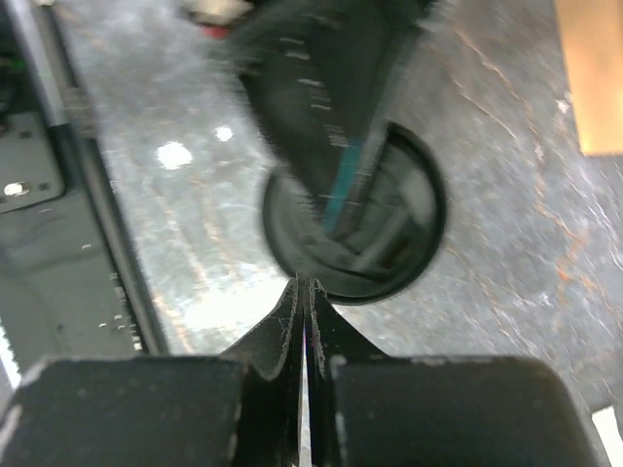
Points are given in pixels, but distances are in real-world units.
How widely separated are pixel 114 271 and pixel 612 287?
0.36 m

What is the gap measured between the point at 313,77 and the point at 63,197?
0.26 m

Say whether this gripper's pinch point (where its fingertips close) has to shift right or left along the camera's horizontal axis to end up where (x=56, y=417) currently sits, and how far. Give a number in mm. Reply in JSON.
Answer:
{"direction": "left", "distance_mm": 19}

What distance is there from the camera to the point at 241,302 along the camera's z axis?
0.29 meters

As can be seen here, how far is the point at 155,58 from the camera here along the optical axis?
270 millimetres

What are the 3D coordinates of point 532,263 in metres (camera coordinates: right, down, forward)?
(0.153, 0.020, 0.258)

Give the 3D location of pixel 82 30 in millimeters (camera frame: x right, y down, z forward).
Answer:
(-166, -148, 274)

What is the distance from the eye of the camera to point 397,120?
0.26m

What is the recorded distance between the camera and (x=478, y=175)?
0.833 feet

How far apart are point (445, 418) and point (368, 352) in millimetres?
49

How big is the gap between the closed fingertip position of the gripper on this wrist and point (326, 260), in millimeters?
24

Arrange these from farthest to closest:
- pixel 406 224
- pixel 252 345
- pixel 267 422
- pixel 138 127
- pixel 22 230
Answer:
pixel 22 230 → pixel 138 127 → pixel 406 224 → pixel 252 345 → pixel 267 422

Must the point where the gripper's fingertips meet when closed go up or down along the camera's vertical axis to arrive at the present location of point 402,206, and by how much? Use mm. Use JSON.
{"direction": "up", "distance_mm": 32}

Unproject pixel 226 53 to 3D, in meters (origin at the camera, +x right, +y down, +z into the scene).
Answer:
(-0.024, -0.051, 0.107)

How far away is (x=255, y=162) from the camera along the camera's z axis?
0.27m

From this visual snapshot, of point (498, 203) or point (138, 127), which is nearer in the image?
point (498, 203)

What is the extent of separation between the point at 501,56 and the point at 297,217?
18.1cm

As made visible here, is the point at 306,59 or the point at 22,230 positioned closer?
the point at 306,59

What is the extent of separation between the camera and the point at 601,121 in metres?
0.23

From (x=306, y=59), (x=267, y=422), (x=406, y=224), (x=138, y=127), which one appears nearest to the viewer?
(x=267, y=422)

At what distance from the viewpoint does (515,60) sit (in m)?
0.24

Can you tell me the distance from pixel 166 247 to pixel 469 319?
0.756 ft

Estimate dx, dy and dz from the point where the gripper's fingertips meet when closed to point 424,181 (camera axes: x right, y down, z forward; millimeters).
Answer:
(51, -43, 12)

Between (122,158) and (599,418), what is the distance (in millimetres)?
395

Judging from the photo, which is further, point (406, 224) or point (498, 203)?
point (498, 203)

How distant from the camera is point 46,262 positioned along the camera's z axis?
305 mm

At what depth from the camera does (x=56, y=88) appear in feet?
0.93
